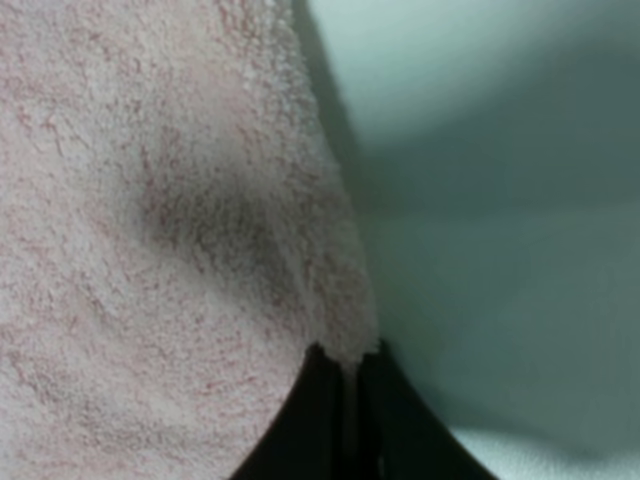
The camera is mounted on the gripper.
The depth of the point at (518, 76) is 4 inches.
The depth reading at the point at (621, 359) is 4 inches.
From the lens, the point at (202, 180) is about 4 inches away.
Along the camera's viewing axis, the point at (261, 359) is 4 inches out.
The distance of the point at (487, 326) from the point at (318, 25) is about 2 inches.
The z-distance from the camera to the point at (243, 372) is 4 inches.
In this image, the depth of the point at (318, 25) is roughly 4 inches.
